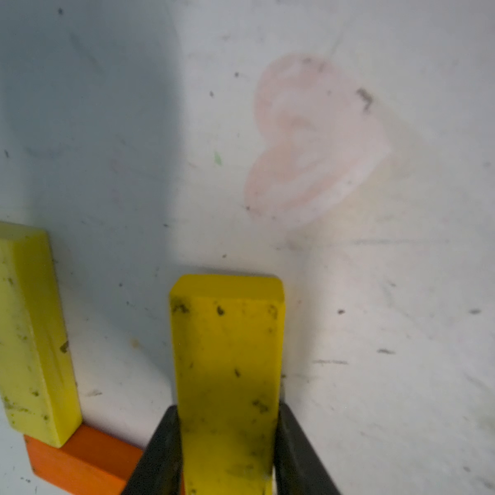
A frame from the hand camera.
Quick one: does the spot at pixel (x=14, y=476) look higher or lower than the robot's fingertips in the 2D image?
lower
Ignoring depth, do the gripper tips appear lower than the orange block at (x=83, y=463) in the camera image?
no
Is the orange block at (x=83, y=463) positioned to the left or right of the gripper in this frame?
left
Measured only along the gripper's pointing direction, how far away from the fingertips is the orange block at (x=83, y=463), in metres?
around 0.005 m
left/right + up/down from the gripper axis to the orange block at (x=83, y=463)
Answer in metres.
left: 0.059 m; down: 0.037 m
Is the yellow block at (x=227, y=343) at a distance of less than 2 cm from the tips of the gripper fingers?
no
